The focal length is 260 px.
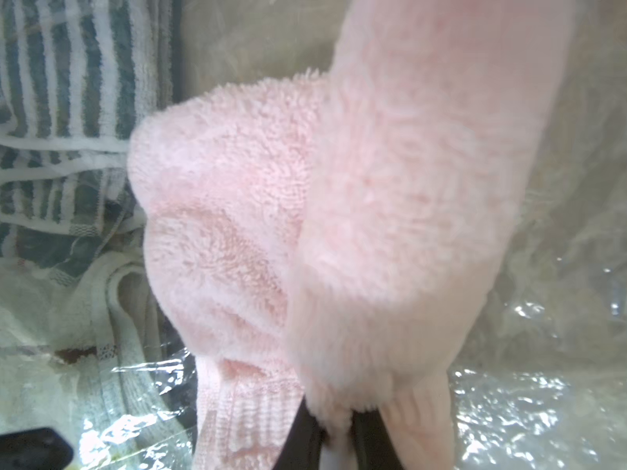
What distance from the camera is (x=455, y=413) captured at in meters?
0.114

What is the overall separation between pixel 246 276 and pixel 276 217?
23mm

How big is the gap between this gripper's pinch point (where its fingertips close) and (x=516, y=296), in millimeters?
82

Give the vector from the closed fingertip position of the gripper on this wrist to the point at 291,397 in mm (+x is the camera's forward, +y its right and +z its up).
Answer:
(14, -18, -11)

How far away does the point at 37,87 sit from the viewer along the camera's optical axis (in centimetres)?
13.9

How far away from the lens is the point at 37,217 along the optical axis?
5.83 inches

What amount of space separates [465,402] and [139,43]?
214mm

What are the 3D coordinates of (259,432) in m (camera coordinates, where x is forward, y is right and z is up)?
(0.110, -0.021, -0.075)

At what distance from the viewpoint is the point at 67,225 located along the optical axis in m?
0.145

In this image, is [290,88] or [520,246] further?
[520,246]

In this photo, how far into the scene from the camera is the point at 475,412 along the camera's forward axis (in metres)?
0.112

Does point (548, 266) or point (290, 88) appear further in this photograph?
point (548, 266)

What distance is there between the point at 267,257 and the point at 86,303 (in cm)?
11.2

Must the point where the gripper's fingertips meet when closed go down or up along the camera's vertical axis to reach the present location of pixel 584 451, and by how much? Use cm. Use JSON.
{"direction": "down", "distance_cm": 3.2}

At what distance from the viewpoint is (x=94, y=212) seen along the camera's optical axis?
142 mm

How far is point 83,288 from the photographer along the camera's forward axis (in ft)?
0.465

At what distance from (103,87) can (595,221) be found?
0.727 ft

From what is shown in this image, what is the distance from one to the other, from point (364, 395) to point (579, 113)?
12.8 centimetres

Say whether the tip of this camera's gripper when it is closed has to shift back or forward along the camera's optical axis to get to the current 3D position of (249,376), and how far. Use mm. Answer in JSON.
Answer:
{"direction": "forward", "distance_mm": 19}

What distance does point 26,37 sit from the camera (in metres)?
0.138

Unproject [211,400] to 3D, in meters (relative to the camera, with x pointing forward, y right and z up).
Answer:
(0.119, -0.043, -0.067)

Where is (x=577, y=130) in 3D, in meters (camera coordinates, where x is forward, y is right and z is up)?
(0.096, 0.105, 0.039)

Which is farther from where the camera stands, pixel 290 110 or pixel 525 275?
pixel 525 275

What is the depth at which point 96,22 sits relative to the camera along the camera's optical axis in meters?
0.128

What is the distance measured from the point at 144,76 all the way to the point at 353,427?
16.1cm
